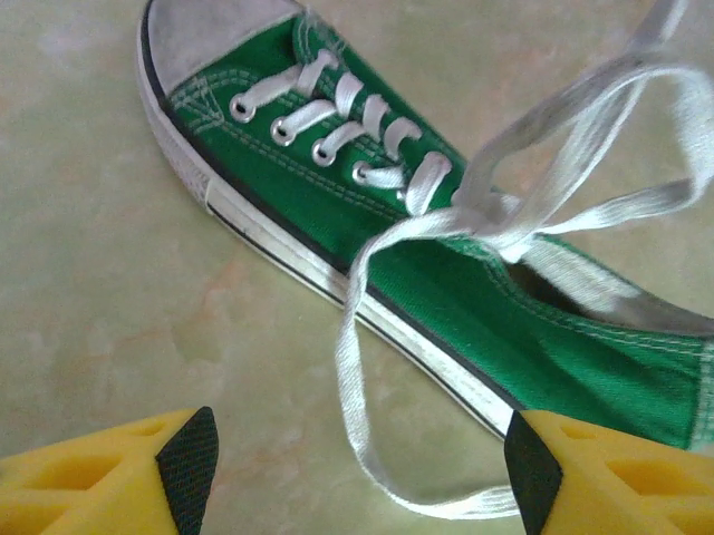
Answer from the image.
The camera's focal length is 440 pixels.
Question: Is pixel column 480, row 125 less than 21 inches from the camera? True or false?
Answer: true

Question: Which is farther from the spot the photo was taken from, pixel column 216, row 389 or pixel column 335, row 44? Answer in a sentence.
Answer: Of pixel column 216, row 389 and pixel column 335, row 44, the camera is farther from pixel column 335, row 44.

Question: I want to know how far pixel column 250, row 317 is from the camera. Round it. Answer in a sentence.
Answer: The camera is separated from pixel column 250, row 317 by 6 inches.

